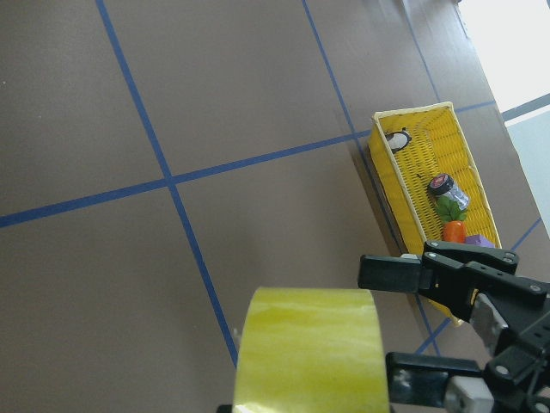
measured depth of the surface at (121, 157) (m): 0.45
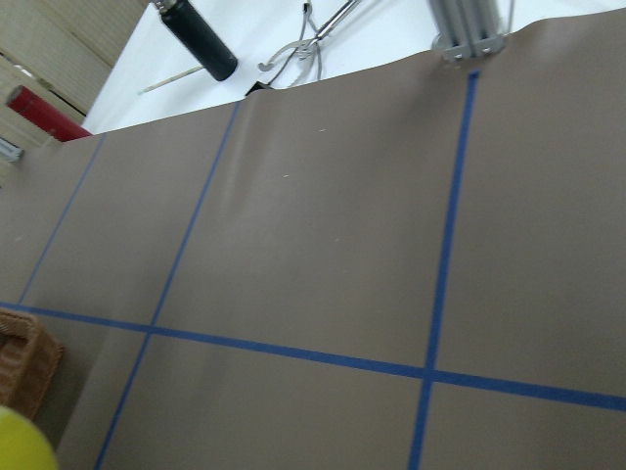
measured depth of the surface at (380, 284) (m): 0.47
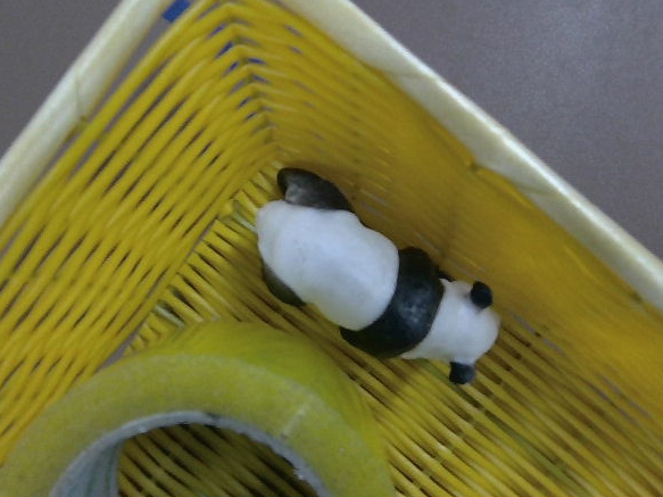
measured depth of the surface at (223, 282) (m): 0.19
